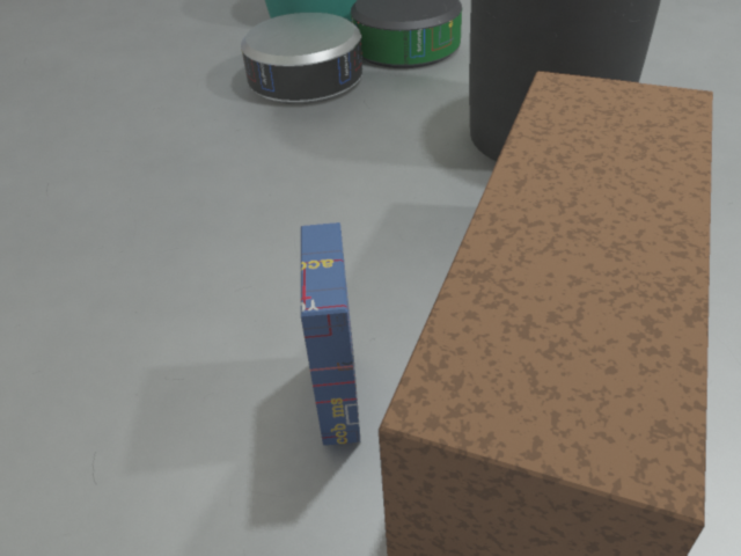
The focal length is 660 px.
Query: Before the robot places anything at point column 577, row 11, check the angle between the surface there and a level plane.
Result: 90 degrees
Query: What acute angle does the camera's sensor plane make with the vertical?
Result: 42 degrees
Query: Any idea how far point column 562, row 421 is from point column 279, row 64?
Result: 34.5 cm
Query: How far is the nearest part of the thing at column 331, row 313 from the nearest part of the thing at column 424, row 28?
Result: 27.8 cm
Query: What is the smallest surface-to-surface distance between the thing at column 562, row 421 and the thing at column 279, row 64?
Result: 17.2 cm
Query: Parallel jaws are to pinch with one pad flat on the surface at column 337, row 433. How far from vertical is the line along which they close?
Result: 90 degrees
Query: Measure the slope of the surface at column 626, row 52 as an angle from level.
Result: 88 degrees
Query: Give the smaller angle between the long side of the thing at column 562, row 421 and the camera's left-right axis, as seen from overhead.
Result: 69 degrees
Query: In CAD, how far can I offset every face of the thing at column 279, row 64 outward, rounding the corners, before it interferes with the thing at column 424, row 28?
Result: 0.6 cm
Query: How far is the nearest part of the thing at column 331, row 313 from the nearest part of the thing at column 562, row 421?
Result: 2.6 cm
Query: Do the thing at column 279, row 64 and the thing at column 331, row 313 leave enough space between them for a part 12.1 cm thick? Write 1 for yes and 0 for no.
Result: 1
